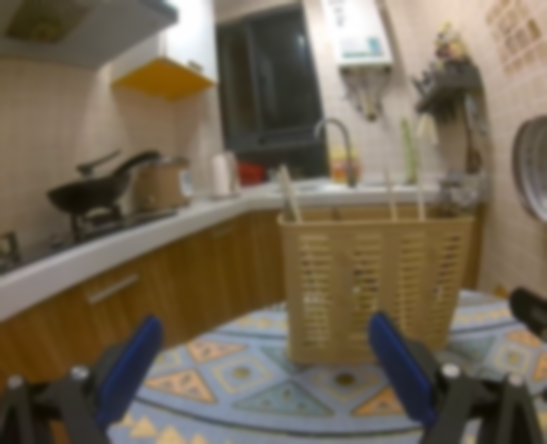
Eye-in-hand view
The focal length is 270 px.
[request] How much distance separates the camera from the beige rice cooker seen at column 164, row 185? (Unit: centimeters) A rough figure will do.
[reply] That's 114 cm.
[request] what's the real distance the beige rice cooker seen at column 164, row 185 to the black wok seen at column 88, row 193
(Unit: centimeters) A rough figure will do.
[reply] Roughly 50 cm in a straight line.
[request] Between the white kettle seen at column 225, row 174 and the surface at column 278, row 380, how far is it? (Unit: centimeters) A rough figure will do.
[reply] Roughly 121 cm in a straight line.
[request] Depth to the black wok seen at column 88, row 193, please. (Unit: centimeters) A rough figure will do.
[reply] Close to 65 cm.
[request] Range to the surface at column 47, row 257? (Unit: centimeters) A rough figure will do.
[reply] Roughly 38 cm from the viewpoint.
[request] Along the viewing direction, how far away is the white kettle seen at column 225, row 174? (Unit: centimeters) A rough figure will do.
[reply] About 133 cm.
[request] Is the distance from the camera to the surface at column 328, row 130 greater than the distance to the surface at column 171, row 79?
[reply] yes
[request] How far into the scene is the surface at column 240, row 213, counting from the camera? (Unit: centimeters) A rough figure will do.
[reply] 108 cm or so.
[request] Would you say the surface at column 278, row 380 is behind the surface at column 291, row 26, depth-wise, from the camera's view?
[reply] no
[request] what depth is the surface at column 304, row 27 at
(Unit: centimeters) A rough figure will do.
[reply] The camera is 149 cm from the surface at column 304, row 27.
